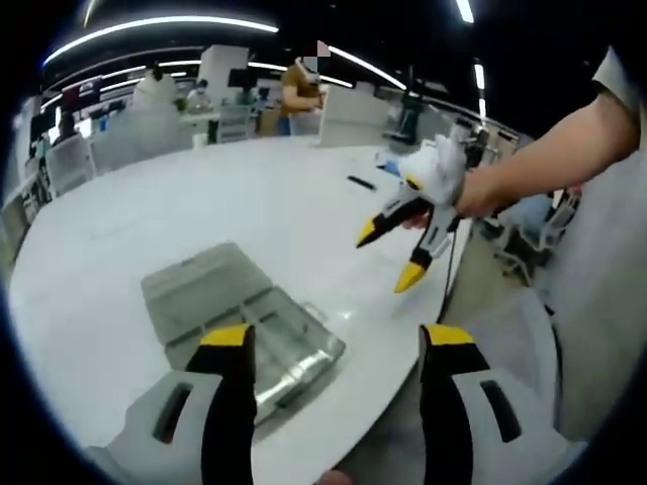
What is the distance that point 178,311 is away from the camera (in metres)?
0.203

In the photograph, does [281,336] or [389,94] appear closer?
[281,336]

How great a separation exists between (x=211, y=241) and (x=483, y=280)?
230.7 centimetres

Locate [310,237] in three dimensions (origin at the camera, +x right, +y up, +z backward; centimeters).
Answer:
(-4.2, -0.4, -42.4)

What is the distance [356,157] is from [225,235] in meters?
0.895

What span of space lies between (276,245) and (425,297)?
0.284 m

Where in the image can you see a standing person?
(299,96)

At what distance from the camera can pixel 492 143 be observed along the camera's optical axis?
3454 millimetres

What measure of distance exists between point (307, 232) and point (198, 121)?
2.586 meters

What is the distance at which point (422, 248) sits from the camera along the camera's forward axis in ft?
0.846

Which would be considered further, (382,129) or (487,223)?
(487,223)

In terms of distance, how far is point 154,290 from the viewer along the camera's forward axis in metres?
0.208

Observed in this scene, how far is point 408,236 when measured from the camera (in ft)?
1.633

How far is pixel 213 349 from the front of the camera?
0.071 meters

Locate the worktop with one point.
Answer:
(232, 202)

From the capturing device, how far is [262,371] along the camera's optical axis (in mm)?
199

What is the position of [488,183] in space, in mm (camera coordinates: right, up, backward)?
(217, 73, -234)

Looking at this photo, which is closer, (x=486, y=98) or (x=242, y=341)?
(x=242, y=341)

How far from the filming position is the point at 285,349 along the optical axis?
9.05 inches
